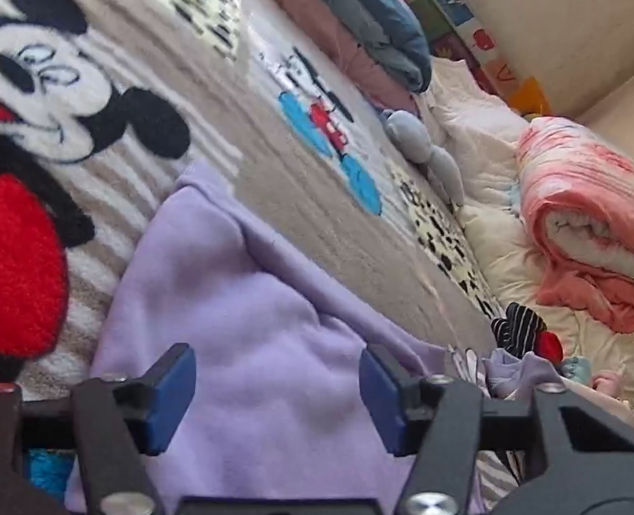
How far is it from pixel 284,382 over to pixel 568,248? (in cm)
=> 86
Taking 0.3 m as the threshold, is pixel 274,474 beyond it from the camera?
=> Nope
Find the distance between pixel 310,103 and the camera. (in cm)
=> 66
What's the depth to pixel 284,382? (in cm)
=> 24
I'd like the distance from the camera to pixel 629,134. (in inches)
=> 65
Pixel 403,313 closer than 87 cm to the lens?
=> Yep
